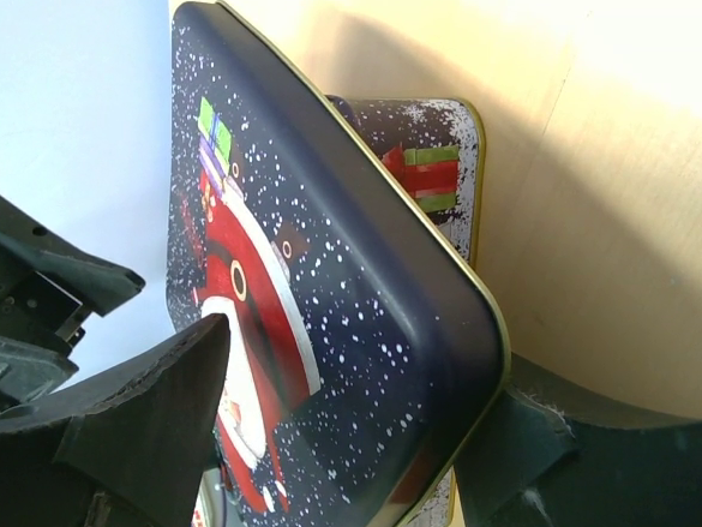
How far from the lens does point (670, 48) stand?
0.301 feet

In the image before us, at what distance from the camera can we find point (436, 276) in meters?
0.09

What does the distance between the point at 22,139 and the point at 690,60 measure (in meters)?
0.67

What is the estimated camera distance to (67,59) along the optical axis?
0.53 meters

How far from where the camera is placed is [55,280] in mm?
292

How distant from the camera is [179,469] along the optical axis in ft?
0.34

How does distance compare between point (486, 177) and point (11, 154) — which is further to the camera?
point (11, 154)

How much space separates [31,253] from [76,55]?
360 millimetres

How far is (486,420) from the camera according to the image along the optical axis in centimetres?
9.3

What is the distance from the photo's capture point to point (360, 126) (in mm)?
145

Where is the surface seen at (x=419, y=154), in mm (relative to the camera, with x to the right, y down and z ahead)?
(21, -34, 145)

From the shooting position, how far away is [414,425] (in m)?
0.08

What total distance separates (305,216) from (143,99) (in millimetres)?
582

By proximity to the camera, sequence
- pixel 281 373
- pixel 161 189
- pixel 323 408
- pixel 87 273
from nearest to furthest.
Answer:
pixel 323 408, pixel 281 373, pixel 87 273, pixel 161 189

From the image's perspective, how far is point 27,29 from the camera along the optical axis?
495 mm

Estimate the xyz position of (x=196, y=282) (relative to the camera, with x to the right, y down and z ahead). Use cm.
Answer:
(-6.6, 0.8, 20.2)

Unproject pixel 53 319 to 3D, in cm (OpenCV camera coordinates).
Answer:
(-18.4, 3.5, 28.9)

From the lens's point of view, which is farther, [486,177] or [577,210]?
[486,177]

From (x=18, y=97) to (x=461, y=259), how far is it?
0.62 m

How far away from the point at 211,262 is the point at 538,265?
0.11 metres

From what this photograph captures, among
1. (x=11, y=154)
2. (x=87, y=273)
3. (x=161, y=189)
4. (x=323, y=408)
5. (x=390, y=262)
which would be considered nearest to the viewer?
(x=390, y=262)

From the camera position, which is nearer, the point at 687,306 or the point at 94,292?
the point at 687,306

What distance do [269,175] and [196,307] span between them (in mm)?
116
